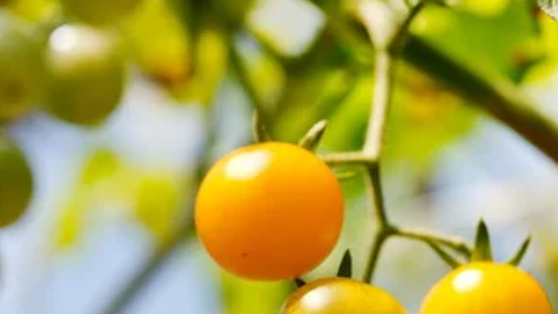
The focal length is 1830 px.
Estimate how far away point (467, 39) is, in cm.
45.0
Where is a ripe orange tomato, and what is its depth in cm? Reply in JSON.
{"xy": [270, 212], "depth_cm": 30.6}
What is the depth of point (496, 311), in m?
0.310
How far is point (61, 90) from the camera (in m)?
0.415
